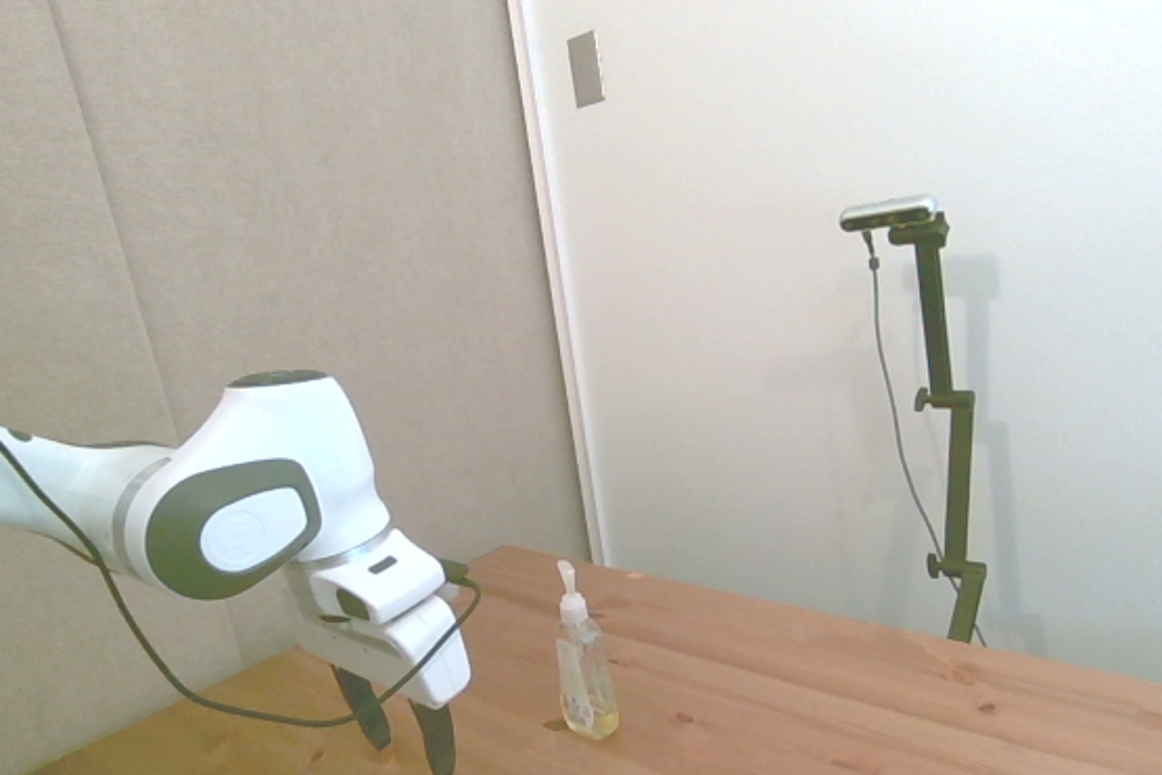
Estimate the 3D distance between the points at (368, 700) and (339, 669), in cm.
3.8
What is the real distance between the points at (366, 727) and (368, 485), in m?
0.24
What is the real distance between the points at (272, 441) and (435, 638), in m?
0.18
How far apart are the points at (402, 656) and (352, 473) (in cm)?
14.1
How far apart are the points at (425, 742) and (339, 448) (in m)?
0.25
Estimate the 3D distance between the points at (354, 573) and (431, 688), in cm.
10.1
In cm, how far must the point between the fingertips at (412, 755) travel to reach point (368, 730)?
4.6
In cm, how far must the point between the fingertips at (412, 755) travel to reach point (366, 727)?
4.9
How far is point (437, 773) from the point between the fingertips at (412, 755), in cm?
5.0
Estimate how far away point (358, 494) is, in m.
0.61
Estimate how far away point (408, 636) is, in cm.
59.2
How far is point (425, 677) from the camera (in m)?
0.60
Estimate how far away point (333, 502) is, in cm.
59.6
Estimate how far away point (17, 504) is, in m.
0.54
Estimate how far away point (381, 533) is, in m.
0.63
